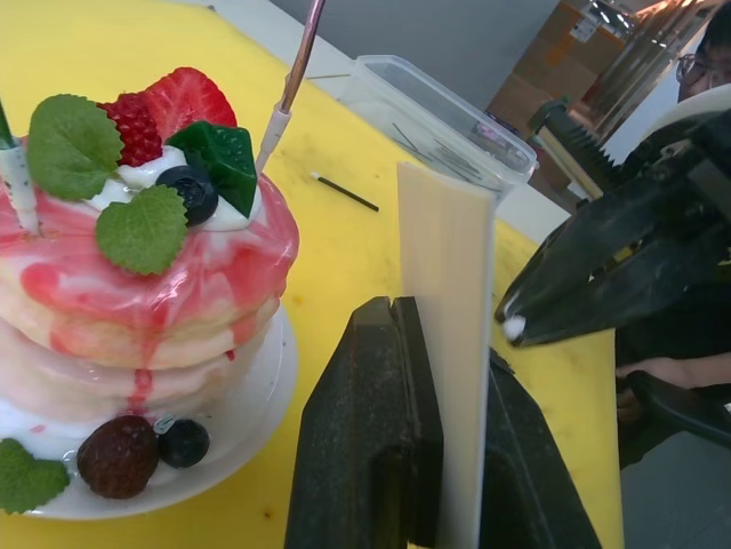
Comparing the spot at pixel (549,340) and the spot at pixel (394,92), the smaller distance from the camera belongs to the spot at pixel (549,340).
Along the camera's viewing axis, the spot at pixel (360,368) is 0.066 m out.
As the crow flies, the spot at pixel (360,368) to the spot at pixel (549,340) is 0.067 m.
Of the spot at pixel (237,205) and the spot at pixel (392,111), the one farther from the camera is the spot at pixel (392,111).
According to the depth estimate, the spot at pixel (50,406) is 0.107 m from the camera.
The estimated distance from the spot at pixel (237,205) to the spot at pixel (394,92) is 0.369 m.
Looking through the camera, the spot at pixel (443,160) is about 0.454 m away.
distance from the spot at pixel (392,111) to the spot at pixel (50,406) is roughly 0.406 m
